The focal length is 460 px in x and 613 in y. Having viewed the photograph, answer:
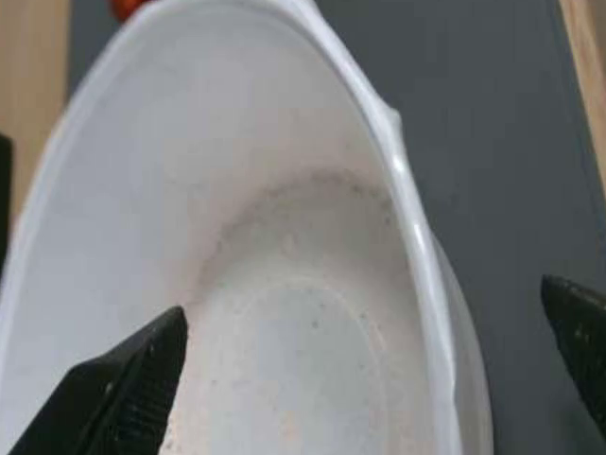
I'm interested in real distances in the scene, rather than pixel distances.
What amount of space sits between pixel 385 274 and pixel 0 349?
180mm

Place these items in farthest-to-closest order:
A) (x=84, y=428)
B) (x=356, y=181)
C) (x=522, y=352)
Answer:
(x=356, y=181)
(x=522, y=352)
(x=84, y=428)

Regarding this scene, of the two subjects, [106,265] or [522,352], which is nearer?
[522,352]

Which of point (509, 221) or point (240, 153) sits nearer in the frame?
point (509, 221)

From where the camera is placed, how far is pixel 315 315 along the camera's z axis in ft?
0.801

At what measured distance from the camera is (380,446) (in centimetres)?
21.2

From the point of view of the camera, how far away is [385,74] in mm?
239

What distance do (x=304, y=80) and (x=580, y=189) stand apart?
0.118 m

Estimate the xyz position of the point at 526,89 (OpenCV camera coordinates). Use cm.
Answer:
(9.5, -4.4, 19.4)

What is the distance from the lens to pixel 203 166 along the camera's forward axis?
25.1cm

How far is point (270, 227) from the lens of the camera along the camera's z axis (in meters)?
0.266

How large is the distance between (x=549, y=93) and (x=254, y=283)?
0.551ft

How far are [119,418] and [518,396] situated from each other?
0.510ft

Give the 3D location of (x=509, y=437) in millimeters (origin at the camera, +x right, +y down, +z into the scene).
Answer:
(84, 64, 179)

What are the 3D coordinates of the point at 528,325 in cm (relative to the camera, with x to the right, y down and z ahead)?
(9.1, 3.0, 18.1)

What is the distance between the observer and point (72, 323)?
23.3cm

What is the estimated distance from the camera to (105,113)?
223 mm

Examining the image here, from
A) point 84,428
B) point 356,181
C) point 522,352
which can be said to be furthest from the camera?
point 356,181

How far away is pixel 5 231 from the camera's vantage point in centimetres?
47.3

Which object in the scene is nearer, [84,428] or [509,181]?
[84,428]

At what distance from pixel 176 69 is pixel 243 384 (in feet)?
0.440

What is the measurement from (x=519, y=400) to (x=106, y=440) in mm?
159

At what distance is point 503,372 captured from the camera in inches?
7.24
